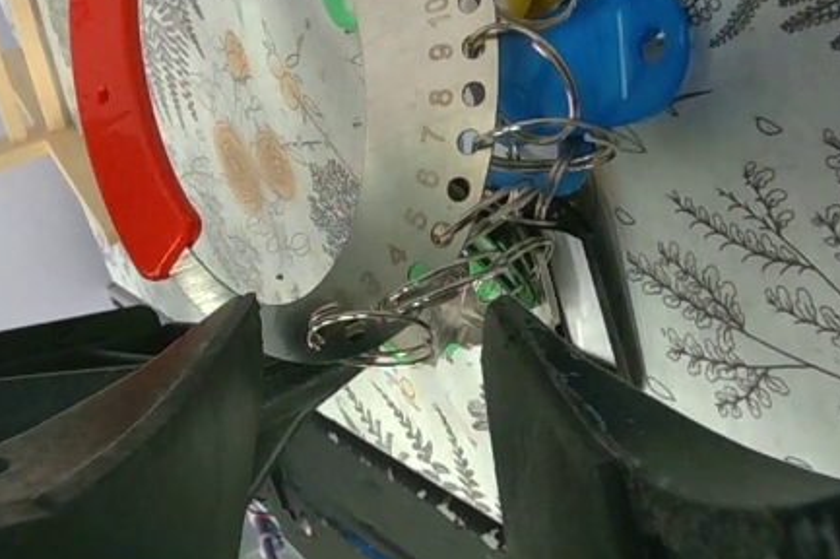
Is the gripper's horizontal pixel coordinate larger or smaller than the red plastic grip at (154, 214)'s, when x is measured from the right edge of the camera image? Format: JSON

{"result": "smaller"}

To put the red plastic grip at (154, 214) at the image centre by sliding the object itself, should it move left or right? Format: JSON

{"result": "right"}

